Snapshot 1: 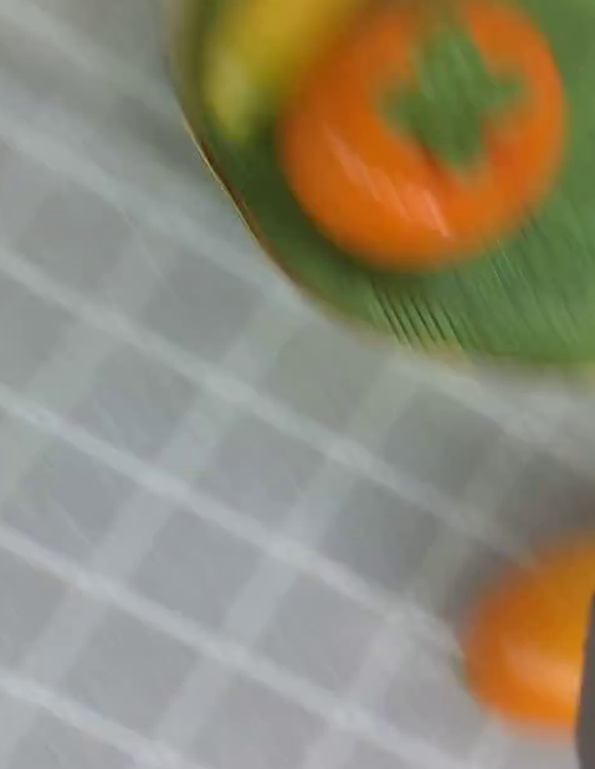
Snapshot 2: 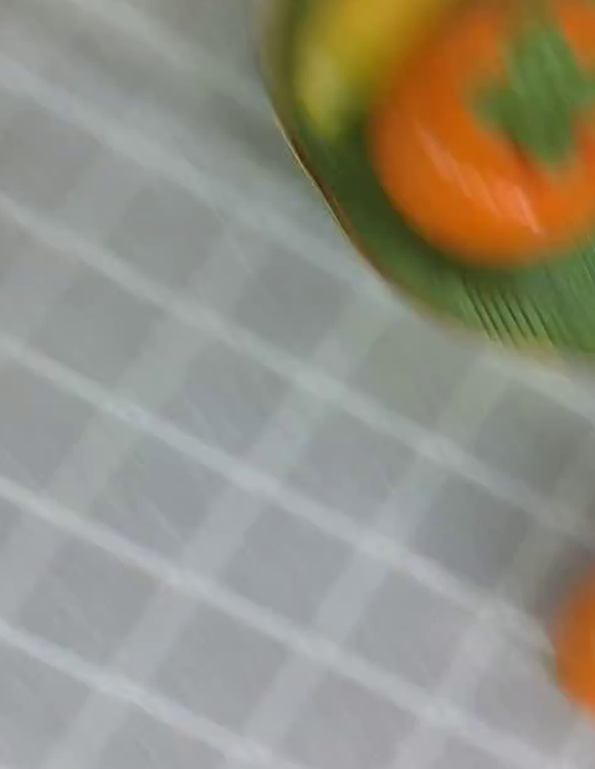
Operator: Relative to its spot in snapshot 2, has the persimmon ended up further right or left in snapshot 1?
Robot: left
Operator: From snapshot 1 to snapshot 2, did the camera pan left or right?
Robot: left
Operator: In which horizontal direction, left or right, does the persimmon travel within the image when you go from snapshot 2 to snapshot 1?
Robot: left
